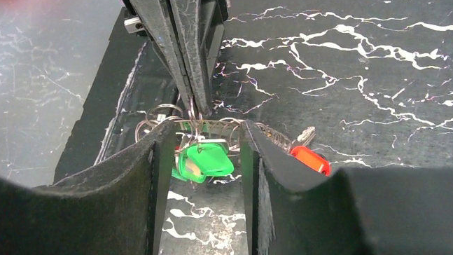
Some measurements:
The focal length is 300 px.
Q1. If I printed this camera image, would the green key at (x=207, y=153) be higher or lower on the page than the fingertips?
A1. lower

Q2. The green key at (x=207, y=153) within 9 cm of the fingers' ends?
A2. yes

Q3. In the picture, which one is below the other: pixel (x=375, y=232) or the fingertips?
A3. pixel (x=375, y=232)

